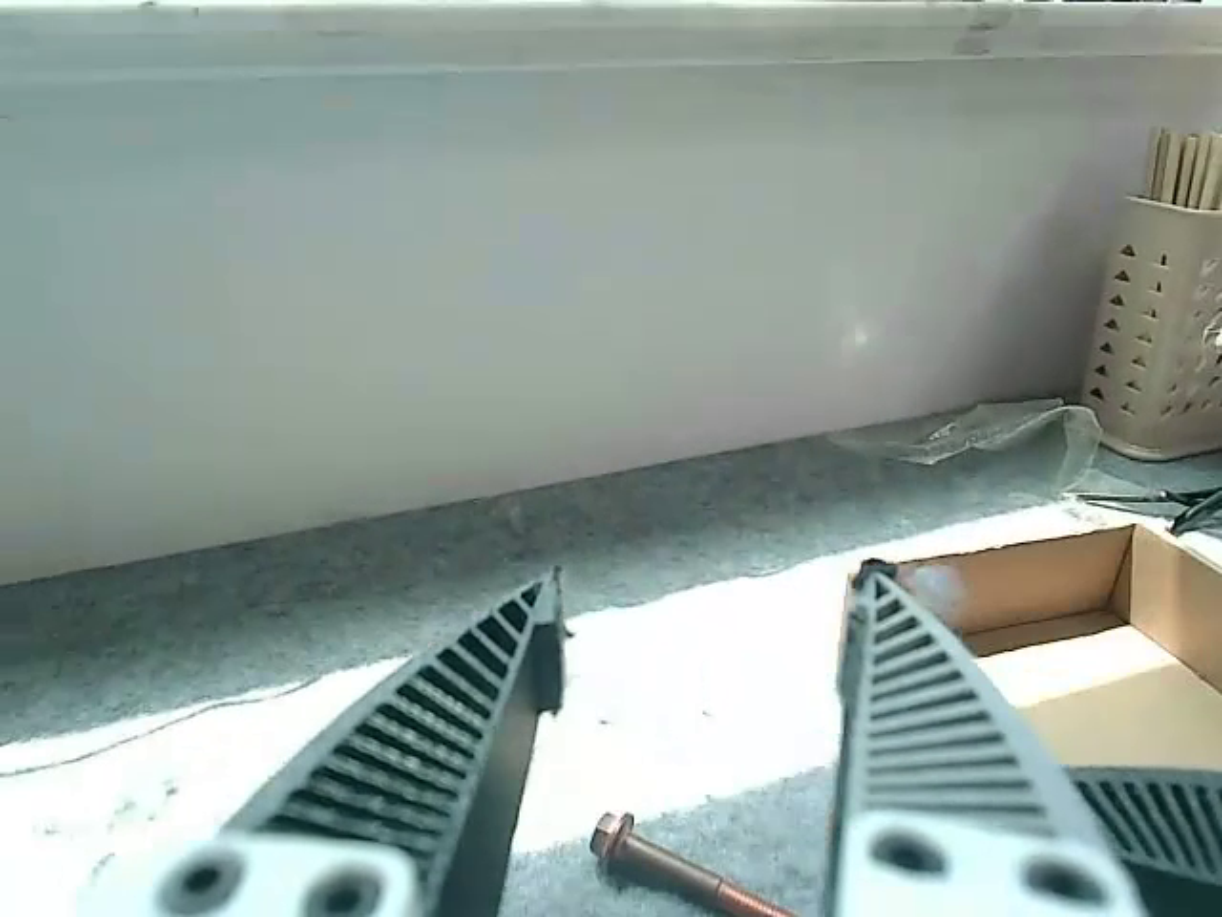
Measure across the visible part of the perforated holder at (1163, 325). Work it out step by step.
Actual size ≈ 16.8 cm
Edge pixels: (1152, 201), (1152, 459)
Size in pixels = 459 − 201 = 258 px
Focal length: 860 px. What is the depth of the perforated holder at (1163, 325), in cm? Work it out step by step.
Depth = focal length × actual size ÷ size in pixels = 860 × 16.8 ÷ 258 = 56.0 cm
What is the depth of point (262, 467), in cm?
47.3
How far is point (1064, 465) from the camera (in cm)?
56.9
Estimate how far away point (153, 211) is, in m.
0.407
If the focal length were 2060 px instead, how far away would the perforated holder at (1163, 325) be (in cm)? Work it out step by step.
Depth = focal length × actual size ÷ size in pixels = 2060 × 16.8 ÷ 258 = 134.1 cm
